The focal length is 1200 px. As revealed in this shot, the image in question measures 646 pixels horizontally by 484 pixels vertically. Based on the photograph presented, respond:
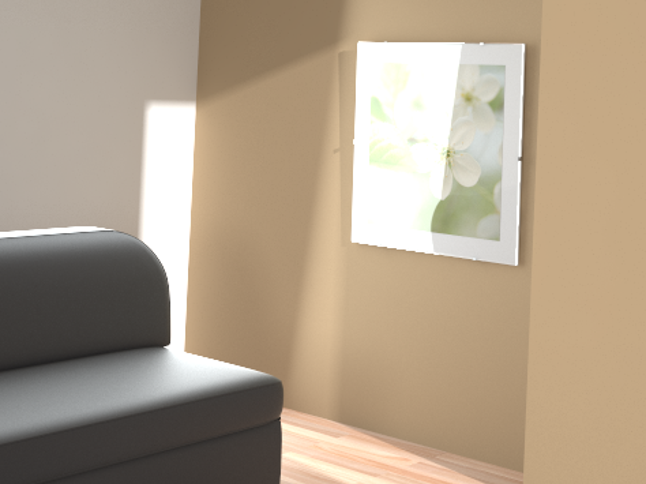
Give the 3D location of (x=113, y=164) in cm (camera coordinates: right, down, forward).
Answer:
(-90, -34, 530)

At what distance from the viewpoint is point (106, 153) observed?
5.27 metres

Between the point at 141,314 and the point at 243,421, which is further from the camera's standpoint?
the point at 141,314

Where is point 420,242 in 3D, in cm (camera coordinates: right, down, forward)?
(38, 0, 471)

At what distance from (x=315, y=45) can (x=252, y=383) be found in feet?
5.92

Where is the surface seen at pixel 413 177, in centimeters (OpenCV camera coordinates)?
(35, -25, 470)

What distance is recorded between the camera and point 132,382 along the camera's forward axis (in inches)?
145

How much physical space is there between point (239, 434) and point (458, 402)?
3.85ft

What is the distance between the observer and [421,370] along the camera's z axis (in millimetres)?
4775

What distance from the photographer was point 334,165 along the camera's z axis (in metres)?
5.02

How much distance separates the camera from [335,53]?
196 inches

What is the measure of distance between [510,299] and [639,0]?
3.63 meters

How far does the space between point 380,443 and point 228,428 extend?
1253 millimetres

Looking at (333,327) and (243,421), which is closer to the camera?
(243,421)

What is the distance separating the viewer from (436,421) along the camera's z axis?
4.74 metres

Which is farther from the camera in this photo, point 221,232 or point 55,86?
point 221,232

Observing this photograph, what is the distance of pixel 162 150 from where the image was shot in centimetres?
549

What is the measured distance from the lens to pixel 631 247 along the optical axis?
91 cm

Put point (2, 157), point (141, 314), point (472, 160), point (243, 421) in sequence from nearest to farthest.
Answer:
point (243, 421)
point (141, 314)
point (472, 160)
point (2, 157)

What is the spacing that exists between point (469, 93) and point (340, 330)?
3.88 ft

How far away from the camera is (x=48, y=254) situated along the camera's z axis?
4.03m

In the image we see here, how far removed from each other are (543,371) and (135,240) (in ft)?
11.3

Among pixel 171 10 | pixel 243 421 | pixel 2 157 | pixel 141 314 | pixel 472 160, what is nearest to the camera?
pixel 243 421
